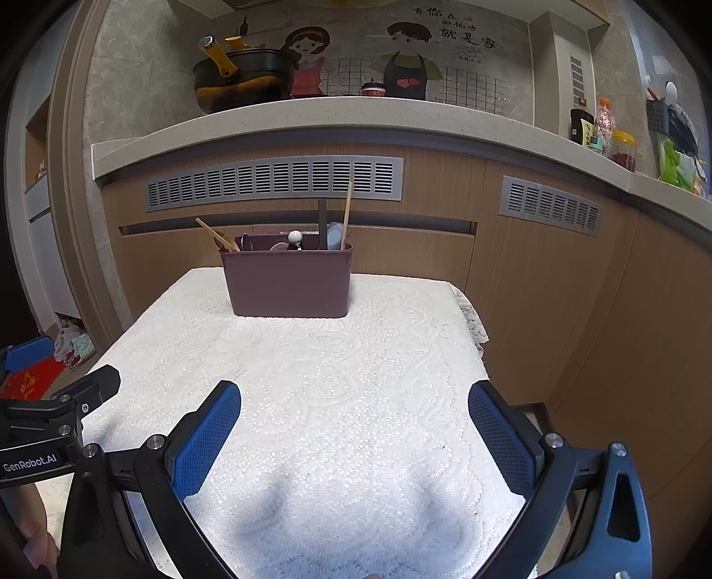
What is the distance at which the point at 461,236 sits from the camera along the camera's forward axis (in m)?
0.483

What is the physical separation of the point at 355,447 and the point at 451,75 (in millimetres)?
1146

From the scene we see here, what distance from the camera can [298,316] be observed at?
15.50 inches

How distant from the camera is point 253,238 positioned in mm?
405

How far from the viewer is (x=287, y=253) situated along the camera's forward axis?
34.3 centimetres

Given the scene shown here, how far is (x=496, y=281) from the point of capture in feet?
1.703

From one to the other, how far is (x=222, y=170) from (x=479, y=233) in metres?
0.519

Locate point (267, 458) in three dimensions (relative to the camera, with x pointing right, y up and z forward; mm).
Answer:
(-76, -137, 203)

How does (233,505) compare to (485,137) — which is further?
(485,137)

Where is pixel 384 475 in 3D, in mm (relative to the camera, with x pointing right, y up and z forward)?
(26, -146, 195)

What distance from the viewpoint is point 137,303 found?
639 mm

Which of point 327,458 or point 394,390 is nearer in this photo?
point 327,458

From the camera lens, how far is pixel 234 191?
472mm

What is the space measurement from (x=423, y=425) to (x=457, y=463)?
5.3 centimetres

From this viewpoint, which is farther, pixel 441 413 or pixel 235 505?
pixel 441 413

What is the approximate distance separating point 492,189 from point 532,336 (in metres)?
0.381

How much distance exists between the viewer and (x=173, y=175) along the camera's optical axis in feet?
1.491

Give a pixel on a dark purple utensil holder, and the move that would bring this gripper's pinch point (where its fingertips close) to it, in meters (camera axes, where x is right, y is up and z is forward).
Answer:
(288, 283), offset (-0.090, 0.062, 0.236)

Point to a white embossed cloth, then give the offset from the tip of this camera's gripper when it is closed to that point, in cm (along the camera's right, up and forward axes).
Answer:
[333,355], offset (-2.6, -2.9, 20.0)

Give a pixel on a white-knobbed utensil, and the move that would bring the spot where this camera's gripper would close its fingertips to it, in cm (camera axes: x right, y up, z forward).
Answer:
(295, 236), offset (-8.8, 13.3, 26.1)
